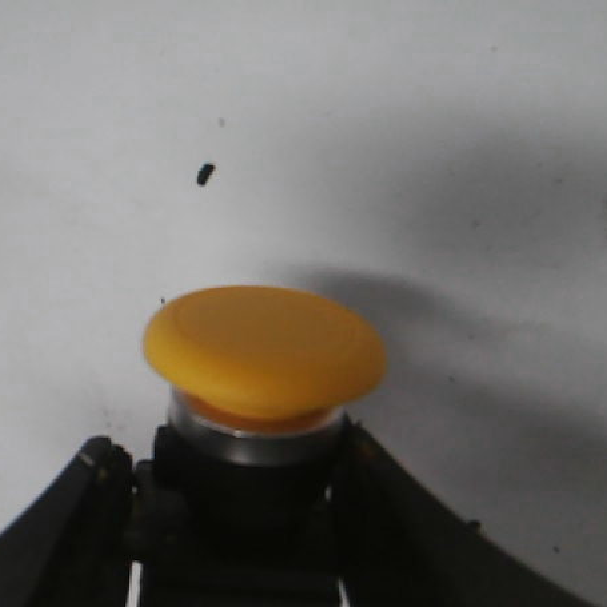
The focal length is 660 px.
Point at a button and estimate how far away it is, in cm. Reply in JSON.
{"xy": [268, 354], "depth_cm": 9.8}
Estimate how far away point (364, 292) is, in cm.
16.0
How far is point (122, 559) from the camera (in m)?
0.105
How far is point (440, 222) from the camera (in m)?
0.153
